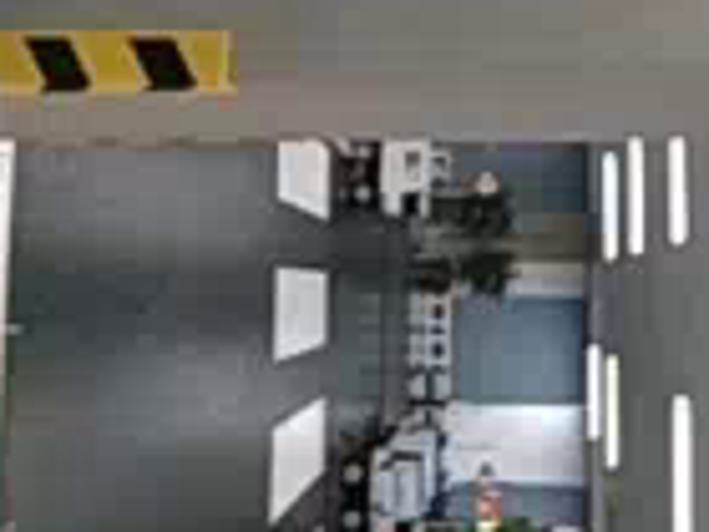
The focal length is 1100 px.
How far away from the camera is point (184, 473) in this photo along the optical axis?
4.67m

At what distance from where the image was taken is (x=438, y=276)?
12.02 meters

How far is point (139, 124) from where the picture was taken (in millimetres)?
2310

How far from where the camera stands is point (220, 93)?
192.3 cm

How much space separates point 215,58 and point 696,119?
0.99 metres

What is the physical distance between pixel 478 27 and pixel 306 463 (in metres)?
6.09

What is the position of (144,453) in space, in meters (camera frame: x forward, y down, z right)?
(4.161, 0.683, -0.776)

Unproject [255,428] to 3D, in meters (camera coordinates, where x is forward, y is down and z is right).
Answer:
(6.045, 0.857, -0.529)

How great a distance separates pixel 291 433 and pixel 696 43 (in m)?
5.57

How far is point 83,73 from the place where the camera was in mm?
1876

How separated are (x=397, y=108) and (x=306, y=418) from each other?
5603 mm

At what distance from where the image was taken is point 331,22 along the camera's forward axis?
5.886ft

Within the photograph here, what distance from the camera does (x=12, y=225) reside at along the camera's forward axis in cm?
300.1

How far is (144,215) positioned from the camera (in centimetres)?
409.2

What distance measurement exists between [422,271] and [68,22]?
1030.3cm

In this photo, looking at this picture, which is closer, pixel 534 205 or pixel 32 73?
pixel 32 73

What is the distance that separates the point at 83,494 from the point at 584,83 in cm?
235.0

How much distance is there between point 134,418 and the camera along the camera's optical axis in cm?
402.0

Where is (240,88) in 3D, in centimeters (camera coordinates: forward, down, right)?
(185.8, -30.5, -19.4)
